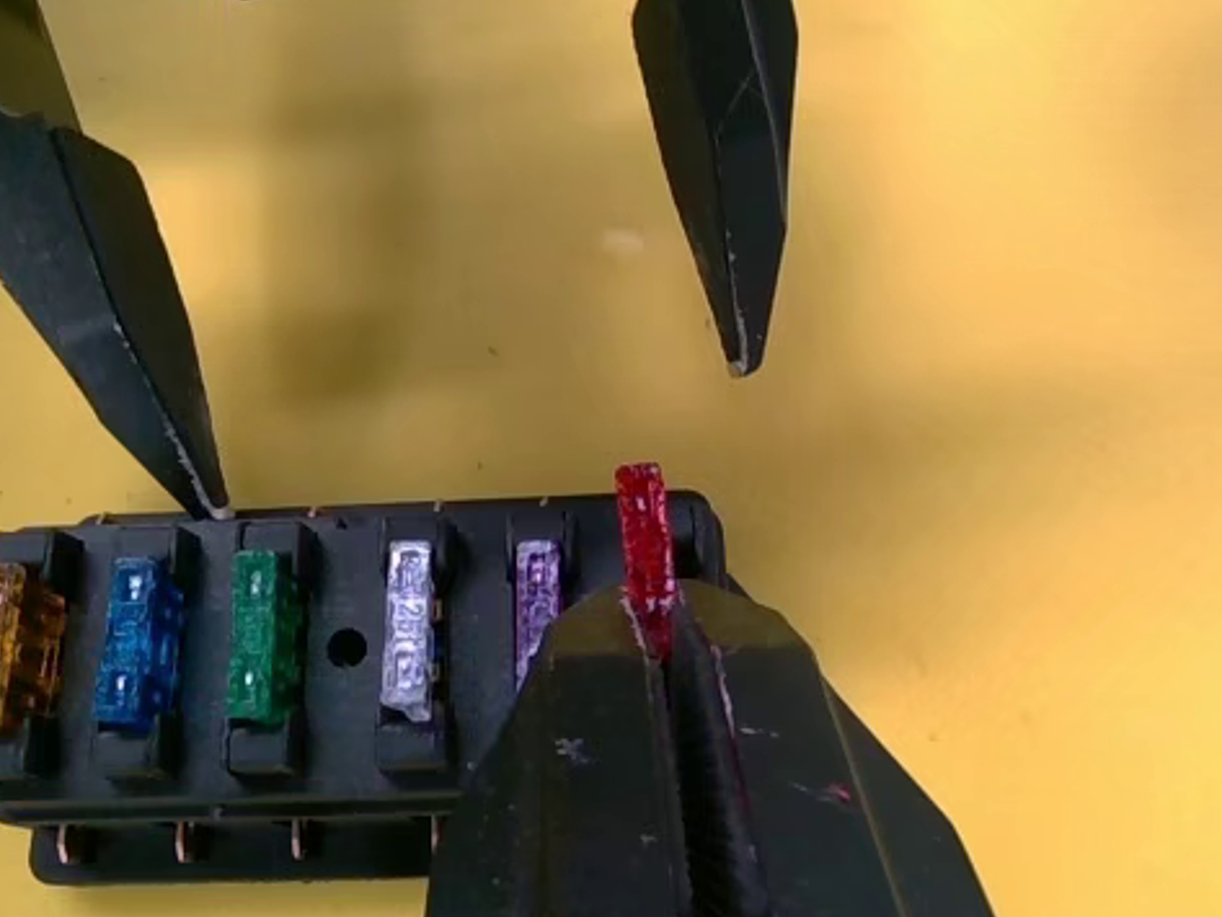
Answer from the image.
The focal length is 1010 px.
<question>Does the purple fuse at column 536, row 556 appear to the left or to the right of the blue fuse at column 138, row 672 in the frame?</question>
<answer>right</answer>
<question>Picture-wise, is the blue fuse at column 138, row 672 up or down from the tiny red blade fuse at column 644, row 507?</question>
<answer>down</answer>
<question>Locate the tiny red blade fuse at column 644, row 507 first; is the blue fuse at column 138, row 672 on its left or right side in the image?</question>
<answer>left</answer>
